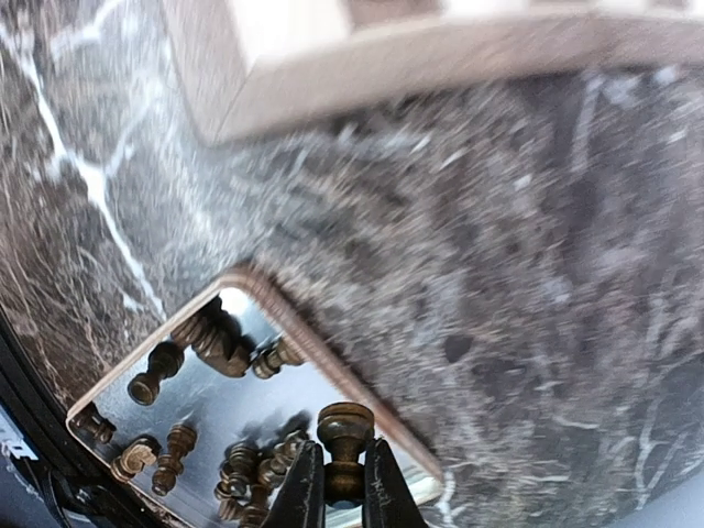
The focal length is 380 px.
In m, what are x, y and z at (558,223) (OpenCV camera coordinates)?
(0.093, -0.018, 0.143)

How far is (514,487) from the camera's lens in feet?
0.678

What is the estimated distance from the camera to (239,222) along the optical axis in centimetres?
14.4

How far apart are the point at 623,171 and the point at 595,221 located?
0.090 ft

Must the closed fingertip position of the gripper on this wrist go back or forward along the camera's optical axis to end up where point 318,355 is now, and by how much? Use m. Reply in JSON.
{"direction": "forward", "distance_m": 0.060}

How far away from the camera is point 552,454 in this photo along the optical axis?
19.6cm

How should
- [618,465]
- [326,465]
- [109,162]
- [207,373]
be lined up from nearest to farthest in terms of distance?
[326,465] → [109,162] → [207,373] → [618,465]

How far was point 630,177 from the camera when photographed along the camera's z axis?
0.134 meters

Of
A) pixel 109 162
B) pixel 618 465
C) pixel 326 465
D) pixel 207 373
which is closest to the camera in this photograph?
pixel 326 465

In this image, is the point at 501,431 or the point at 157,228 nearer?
the point at 157,228

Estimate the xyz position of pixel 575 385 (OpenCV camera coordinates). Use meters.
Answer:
(0.130, 0.067, 0.175)

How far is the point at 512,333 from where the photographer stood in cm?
16.2

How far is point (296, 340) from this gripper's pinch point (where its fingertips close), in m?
0.061

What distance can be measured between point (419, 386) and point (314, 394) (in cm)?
5.1

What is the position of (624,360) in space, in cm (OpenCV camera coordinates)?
(16.2, 5.5, 17.0)

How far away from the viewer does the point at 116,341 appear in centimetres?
16.6

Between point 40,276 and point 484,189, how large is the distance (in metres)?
0.218

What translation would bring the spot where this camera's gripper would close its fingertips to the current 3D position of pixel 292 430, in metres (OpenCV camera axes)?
(-0.026, 0.034, 0.088)

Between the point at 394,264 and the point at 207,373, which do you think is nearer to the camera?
the point at 394,264

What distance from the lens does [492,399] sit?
0.177 metres

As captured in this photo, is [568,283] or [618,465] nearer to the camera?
[568,283]

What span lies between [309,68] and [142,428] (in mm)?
208

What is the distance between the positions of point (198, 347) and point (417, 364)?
0.097 m

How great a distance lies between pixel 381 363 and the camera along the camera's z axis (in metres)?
0.168

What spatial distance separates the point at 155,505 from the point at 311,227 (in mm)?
246

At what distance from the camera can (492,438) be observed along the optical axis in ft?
0.614

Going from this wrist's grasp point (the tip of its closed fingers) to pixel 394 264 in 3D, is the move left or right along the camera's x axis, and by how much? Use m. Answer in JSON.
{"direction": "right", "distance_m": 0.021}
